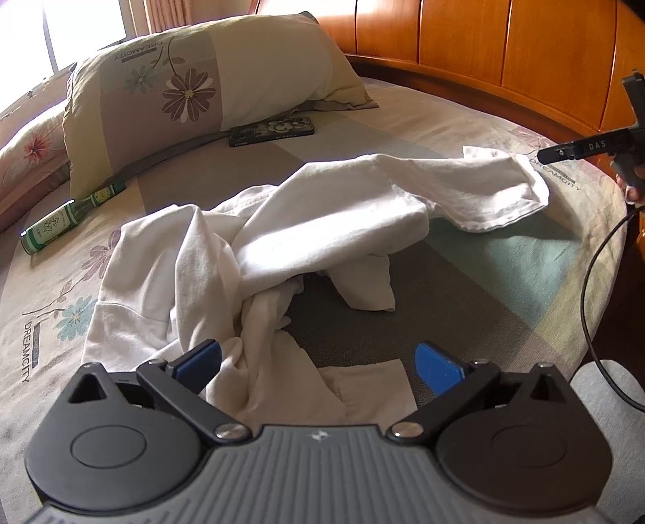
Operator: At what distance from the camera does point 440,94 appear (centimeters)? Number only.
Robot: 66.6
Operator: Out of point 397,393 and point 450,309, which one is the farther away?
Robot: point 450,309
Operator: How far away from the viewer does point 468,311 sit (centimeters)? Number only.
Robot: 23.7
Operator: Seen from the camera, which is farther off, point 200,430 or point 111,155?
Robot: point 111,155
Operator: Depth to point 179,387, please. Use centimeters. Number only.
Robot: 7.8
